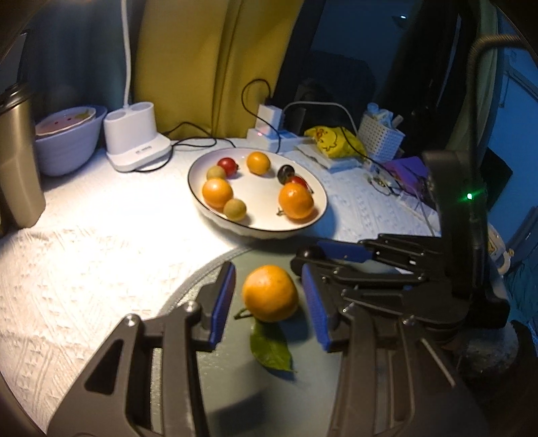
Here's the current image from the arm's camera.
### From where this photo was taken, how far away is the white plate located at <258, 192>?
275 millimetres

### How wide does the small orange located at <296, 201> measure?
37 millimetres

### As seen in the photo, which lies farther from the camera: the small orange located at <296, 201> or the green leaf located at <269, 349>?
The small orange

